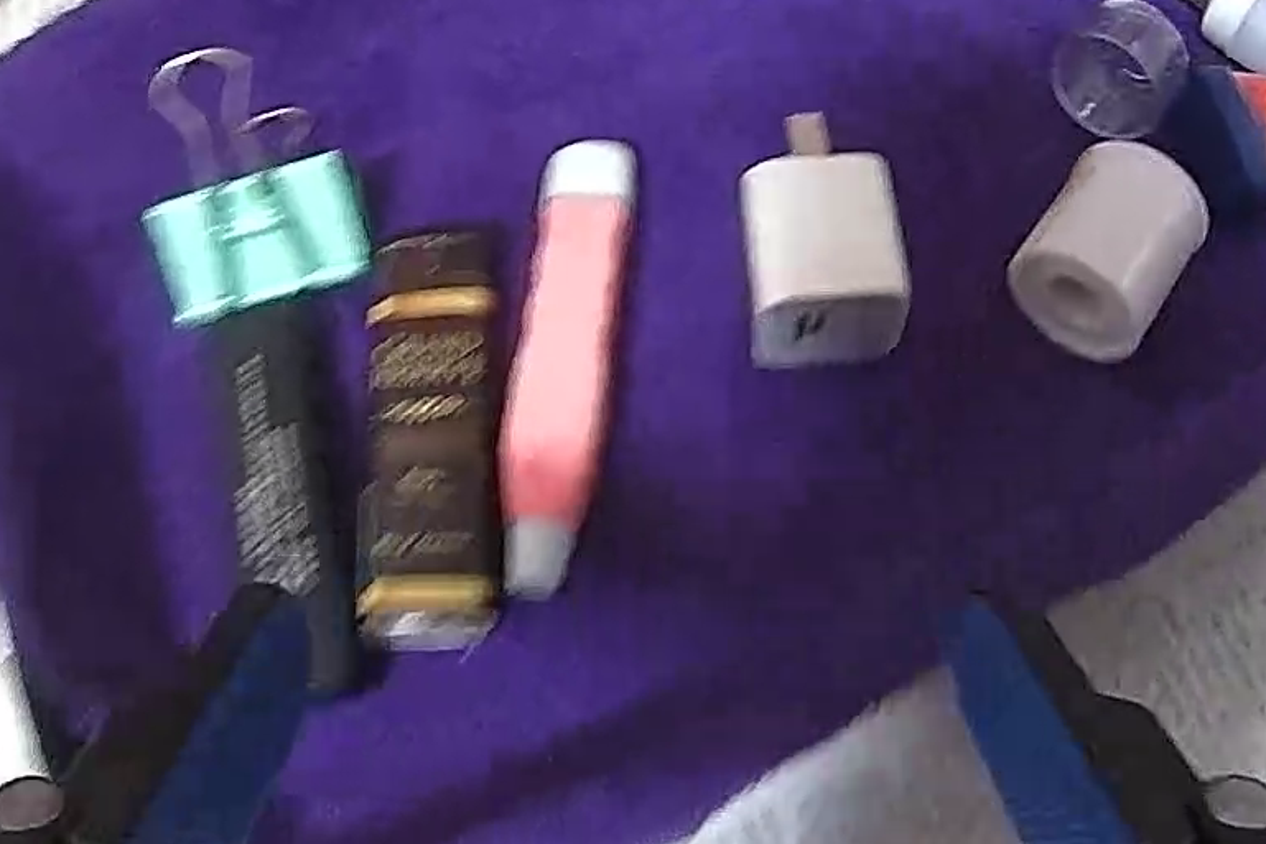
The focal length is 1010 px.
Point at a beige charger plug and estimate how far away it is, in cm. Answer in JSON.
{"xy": [823, 260], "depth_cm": 16.8}
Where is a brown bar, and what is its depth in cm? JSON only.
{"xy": [428, 441], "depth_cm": 17.7}
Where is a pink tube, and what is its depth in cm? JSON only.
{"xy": [568, 375], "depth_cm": 17.9}
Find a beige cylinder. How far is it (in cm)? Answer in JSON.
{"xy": [1107, 252], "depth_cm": 16.4}
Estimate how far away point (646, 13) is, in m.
0.231
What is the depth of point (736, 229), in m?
0.202
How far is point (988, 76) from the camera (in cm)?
21.5
